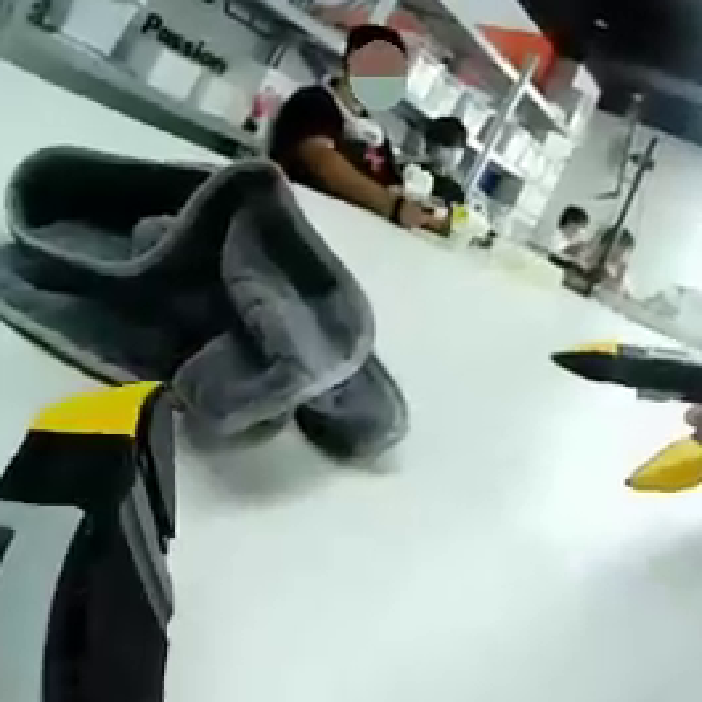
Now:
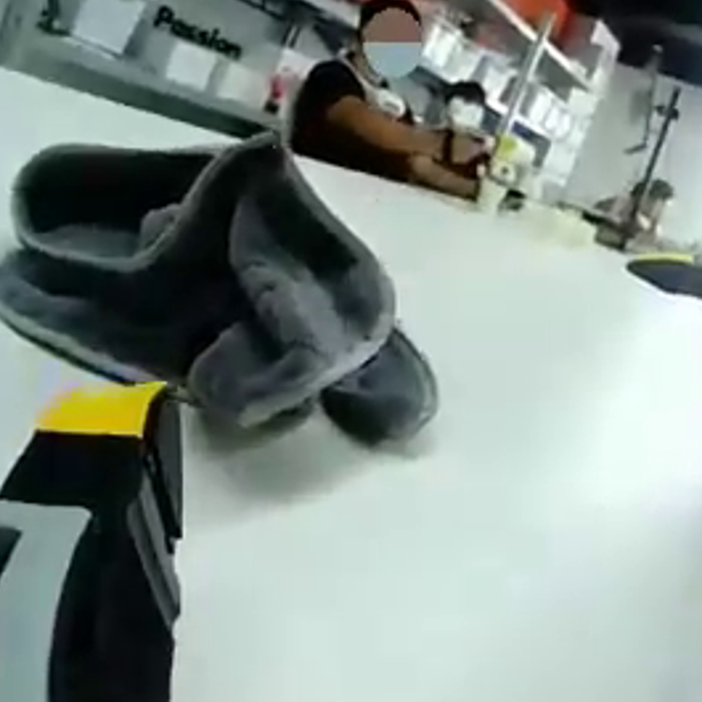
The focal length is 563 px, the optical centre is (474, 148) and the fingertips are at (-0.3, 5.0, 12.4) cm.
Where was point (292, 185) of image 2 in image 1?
[286, 209]
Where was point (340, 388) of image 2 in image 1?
[313, 405]
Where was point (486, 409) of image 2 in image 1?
[453, 435]
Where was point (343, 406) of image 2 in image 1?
[316, 422]
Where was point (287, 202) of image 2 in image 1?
[279, 224]
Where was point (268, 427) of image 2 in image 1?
[246, 436]
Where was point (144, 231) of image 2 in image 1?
[136, 238]
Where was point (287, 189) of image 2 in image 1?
[281, 212]
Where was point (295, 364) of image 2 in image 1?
[281, 376]
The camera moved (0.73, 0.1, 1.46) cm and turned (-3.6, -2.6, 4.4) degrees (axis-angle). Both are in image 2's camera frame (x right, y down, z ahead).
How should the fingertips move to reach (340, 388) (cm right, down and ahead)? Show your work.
In image 1: (313, 405)
Lens distortion: too large to triangulate
Depth by eye ~ 26.0 cm
Right of the camera ~ -6.7 cm
Down from the camera ~ 12.1 cm
Offset = (right, down, depth) - fingertips = (-6.7, 12.1, 26.0) - (-0.3, 5.0, 12.4) = (-6.4, 7.1, 13.6) cm
Would the fingertips close on that exact spot? no
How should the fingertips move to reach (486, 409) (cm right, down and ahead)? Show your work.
In image 1: (453, 435)
Lens distortion: too large to triangulate
Depth by eye ~ 34.0 cm
Right of the camera ~ 0.8 cm
Down from the camera ~ 17.1 cm
Offset = (right, down, depth) - fingertips = (0.8, 17.1, 34.0) - (-0.3, 5.0, 12.4) = (1.1, 12.1, 21.6) cm
Would the fingertips close on that exact spot? no
